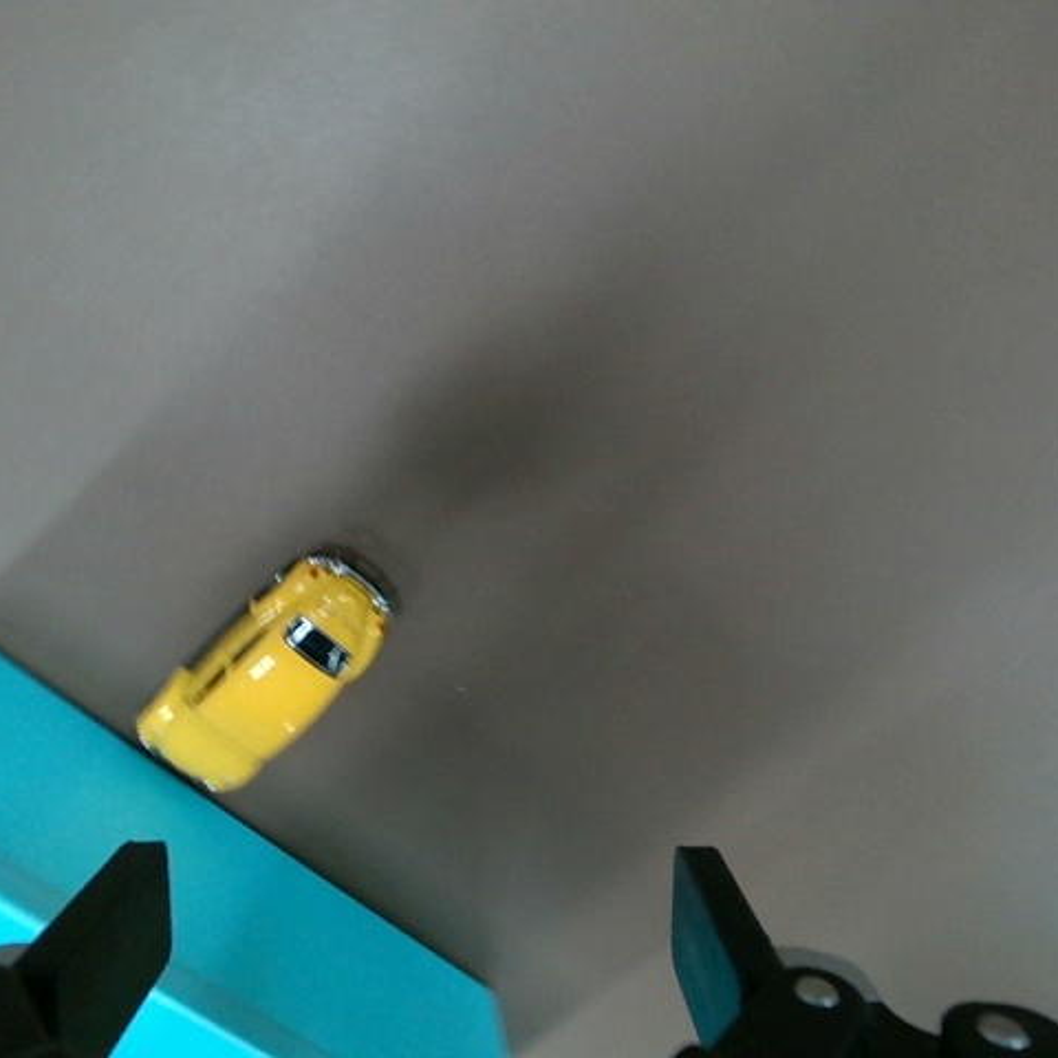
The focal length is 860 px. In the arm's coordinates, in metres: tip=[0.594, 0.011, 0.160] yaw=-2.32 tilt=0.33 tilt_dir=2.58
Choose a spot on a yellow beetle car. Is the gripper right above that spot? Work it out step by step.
Yellow beetle car: pixel (267, 677)
Where the gripper would land: (420, 522)
Gap right in the picture: about -0.057 m
Gap up in the picture: about -0.043 m
Picture right, in the arm's axes = (cos(yaw), sin(yaw)) = (cos(-2.32), sin(-2.32)) = (-0.681, -0.732)
Picture up, in the arm's axes = (-sin(yaw), cos(yaw)) = (0.732, -0.681)
Move = gap right * picture right + gap up * picture up = -0.057 * (-0.681, -0.732) + (-0.043) * (0.732, -0.681) = (0.007, 0.071) m
New position = tip + move = (0.594, 0.011) + (0.007, 0.071) = (0.601, 0.082) m
Length of the move = sqrt(0.007^2 + 0.071^2) = 0.071 m
Lined up (within 0.02 m)? 0.071 >= 0.02, so no
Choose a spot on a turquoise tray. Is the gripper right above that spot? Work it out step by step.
Turquoise tray: pixel (31, 871)
Where the gripper would land: (420, 522)
Gap right in the picture: about -0.124 m
Gap up in the picture: about -0.075 m
Picture right, in the arm's axes = (cos(yaw), sin(yaw)) = (cos(-2.32), sin(-2.32)) = (-0.681, -0.732)
Picture up, in the arm's axes = (-sin(yaw), cos(yaw)) = (0.732, -0.681)
Move = gap right * picture right + gap up * picture up = -0.124 * (-0.681, -0.732) + (-0.075) * (0.732, -0.681) = (0.030, 0.142) m
New position = tip + move = (0.594, 0.011) + (0.030, 0.142) = (0.624, 0.153) m
Length of the move = sqrt(0.030^2 + 0.142^2) = 0.145 m
Lined up (within 0.02 m)? 0.145 >= 0.02, so no
